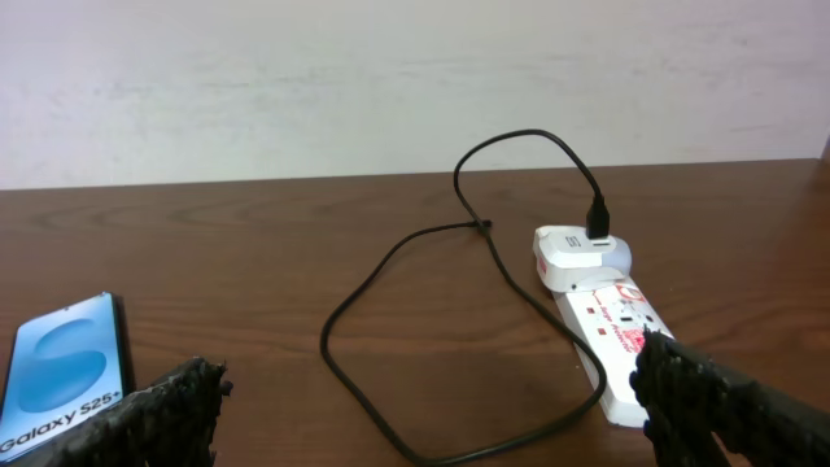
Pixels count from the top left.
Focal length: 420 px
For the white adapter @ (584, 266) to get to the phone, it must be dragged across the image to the left.
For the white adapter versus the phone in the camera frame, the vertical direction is up.
